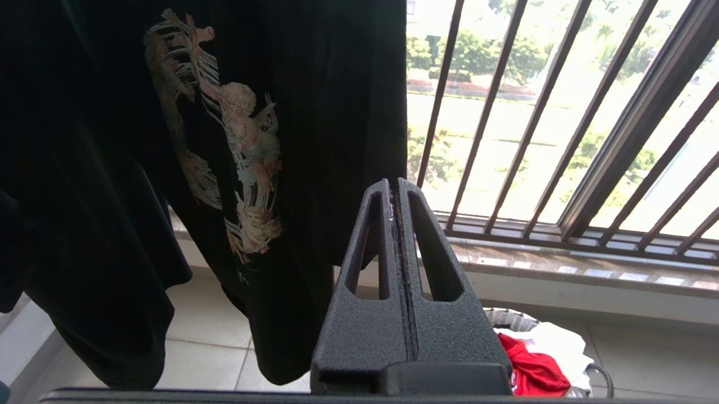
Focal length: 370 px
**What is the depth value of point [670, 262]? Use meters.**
1.216 meters

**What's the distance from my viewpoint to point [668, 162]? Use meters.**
0.996 meters

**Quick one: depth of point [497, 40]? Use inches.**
32.8 inches

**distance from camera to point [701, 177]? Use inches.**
40.3 inches

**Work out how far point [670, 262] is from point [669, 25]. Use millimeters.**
812 millimeters

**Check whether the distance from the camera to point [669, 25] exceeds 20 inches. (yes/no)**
Yes

